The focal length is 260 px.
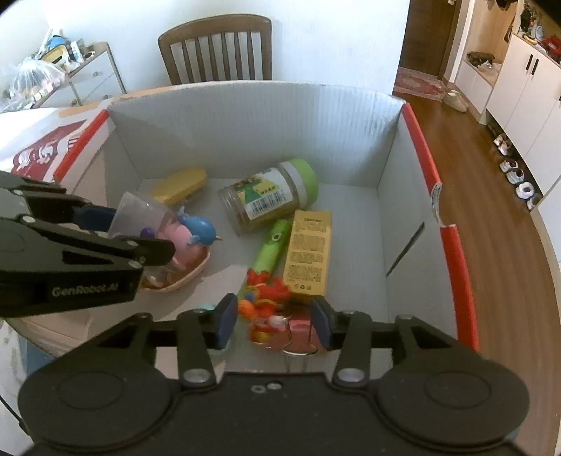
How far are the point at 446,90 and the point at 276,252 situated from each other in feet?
9.057

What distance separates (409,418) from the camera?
0.127 ft

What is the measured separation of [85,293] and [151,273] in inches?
4.48

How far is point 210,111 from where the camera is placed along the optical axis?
20.7 centimetres

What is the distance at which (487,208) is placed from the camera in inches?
46.36

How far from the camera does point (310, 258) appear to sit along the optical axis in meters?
0.189

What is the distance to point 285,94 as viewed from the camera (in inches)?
7.46

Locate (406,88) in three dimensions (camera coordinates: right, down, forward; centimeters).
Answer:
(116.1, -134.6, 182.0)

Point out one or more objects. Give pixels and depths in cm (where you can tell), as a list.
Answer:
- yellow case [179,184]: 23.7 cm
- green-lidded jar [269,200]: 21.0 cm
- cardboard box [245,118]: 21.2 cm
- green tube [269,249]: 21.3 cm
- yellow carton [308,253]: 19.1 cm
- wire hook [298,333]

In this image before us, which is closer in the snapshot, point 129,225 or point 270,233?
point 129,225

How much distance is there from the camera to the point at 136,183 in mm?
275

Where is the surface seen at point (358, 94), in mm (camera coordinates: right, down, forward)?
(67, -116, 179)

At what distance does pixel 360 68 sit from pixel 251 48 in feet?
1.523

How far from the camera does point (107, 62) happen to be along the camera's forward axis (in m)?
0.815

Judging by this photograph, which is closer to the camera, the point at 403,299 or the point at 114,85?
the point at 403,299

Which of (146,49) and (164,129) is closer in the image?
(164,129)

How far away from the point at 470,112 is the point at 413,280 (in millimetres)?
2650

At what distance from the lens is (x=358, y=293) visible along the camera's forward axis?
207 mm
